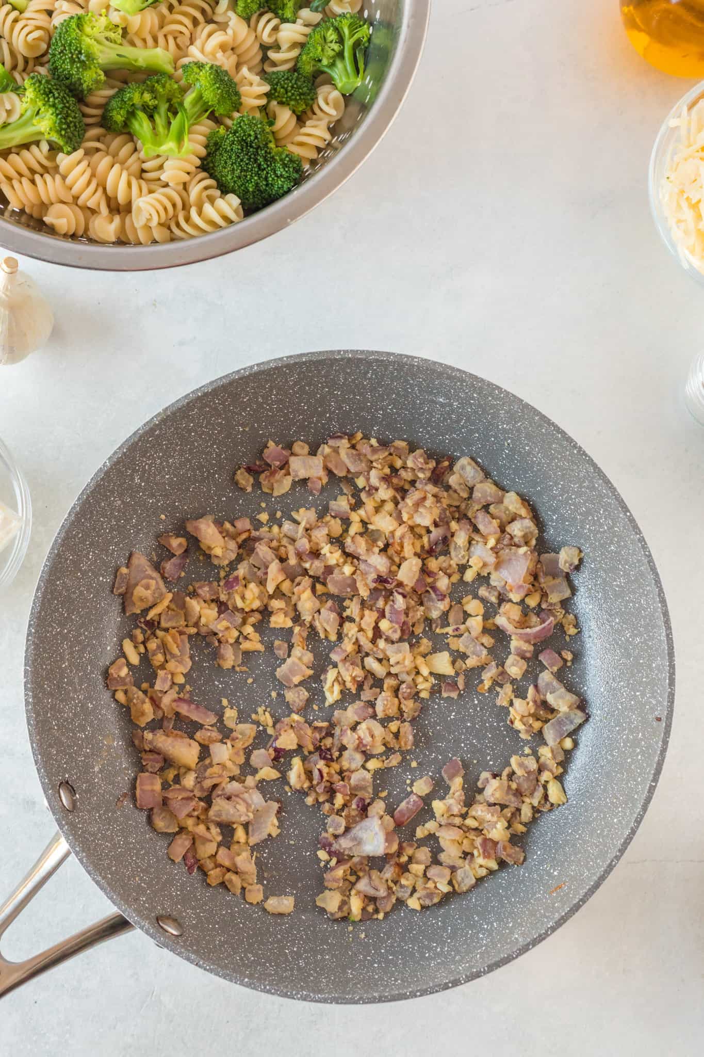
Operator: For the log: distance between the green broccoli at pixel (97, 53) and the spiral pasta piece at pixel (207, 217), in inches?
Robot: roughly 3.3 inches
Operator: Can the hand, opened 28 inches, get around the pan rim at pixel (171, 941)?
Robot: yes
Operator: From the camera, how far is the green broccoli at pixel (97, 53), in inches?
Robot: roughly 21.6 inches
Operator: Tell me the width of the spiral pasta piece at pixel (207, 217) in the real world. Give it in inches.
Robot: roughly 0.5 inches
